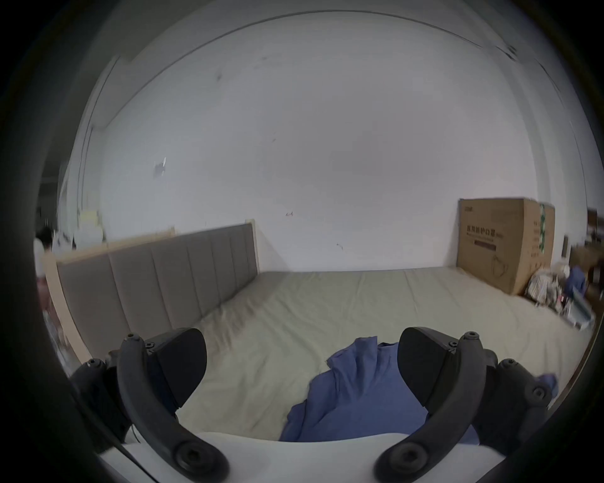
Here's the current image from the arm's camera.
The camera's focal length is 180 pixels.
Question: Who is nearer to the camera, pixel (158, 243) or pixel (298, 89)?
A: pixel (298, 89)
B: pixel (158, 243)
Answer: B

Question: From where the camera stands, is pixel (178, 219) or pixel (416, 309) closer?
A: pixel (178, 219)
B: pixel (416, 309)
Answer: B

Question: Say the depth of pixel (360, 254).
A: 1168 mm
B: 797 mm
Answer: A

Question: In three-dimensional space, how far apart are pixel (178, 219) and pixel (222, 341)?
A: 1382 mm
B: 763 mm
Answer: A

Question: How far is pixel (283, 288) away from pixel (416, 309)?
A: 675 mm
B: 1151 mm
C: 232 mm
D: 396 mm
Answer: A

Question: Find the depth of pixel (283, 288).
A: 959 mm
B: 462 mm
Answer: A

